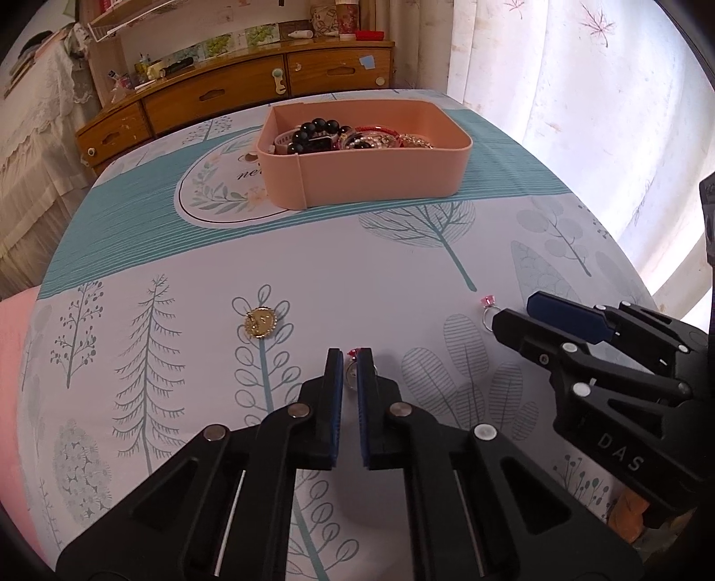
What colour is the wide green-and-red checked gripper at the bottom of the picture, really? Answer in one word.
Black
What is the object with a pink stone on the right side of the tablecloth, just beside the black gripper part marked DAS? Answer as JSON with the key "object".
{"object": "ring"}
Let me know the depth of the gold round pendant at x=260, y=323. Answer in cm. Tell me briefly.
Looks like 14.6 cm.
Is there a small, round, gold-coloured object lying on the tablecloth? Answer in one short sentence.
Yes, a small round gold-coloured object is lying on the tablecloth.
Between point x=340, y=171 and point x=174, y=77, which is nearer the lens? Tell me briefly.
Point x=340, y=171, it seems.
